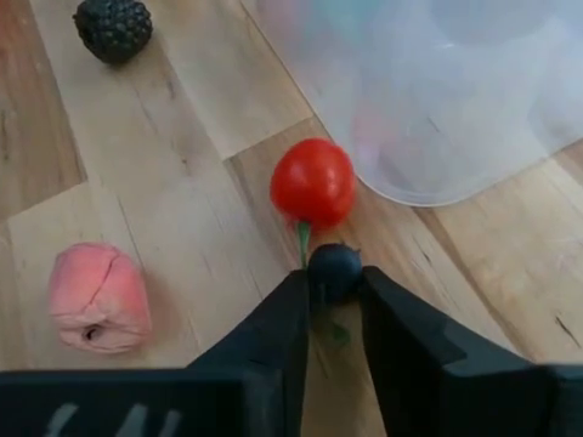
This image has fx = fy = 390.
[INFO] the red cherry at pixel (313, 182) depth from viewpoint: 108 mm
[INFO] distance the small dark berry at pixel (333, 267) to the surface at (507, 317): 49 mm
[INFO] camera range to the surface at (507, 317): 104 mm
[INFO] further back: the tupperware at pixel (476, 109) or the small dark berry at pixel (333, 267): the tupperware
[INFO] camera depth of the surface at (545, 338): 101 mm
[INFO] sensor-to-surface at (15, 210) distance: 135 mm
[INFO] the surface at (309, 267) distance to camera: 107 mm
